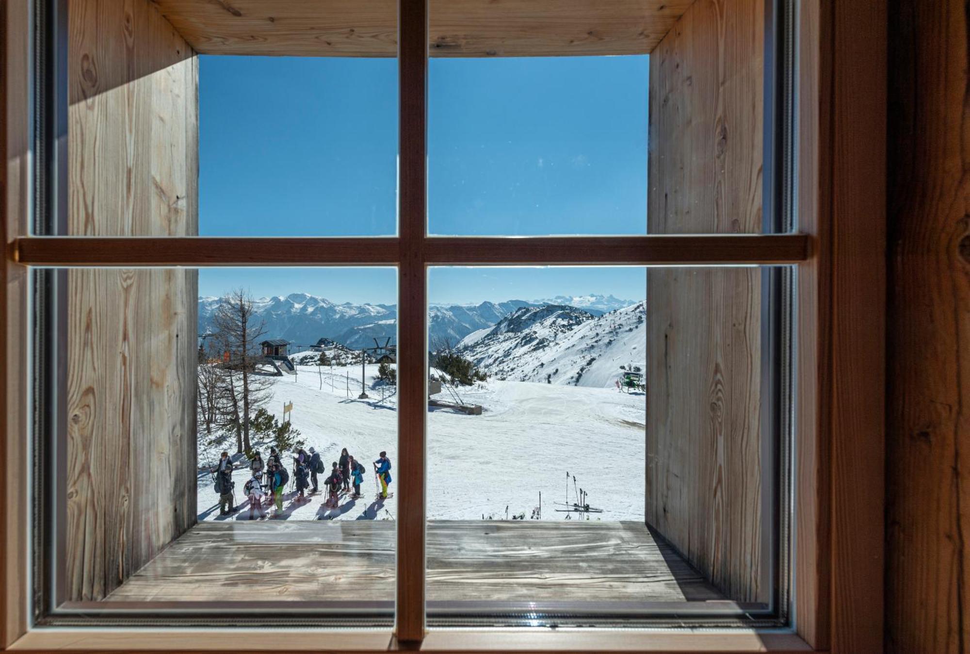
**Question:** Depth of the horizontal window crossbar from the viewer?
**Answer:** 50.8 centimetres or so.

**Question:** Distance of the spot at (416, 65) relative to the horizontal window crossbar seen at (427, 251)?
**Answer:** It comes to 19.4 centimetres.

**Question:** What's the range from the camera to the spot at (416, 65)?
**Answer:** About 50.9 centimetres.

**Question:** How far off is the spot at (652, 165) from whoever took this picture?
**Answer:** I'd estimate 62.8 centimetres.

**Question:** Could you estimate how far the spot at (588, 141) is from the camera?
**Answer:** About 62.4 centimetres.

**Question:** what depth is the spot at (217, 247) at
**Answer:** Around 51.1 centimetres.

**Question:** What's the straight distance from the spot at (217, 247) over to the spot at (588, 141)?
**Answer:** 45.3 centimetres or so.

